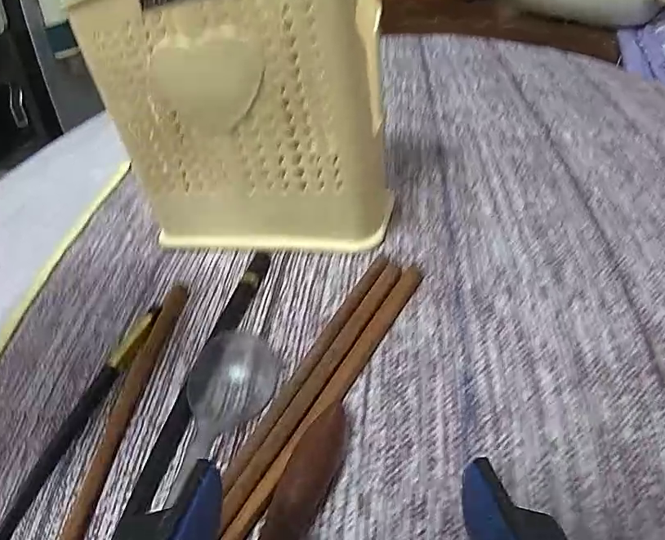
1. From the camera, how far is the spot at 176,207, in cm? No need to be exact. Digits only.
27
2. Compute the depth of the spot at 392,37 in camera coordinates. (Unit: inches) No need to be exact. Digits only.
23
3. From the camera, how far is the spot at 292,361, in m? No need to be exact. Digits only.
0.20
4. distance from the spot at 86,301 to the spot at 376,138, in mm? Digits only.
179
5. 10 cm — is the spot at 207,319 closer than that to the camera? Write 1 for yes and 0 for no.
0
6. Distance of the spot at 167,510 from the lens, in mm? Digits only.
86
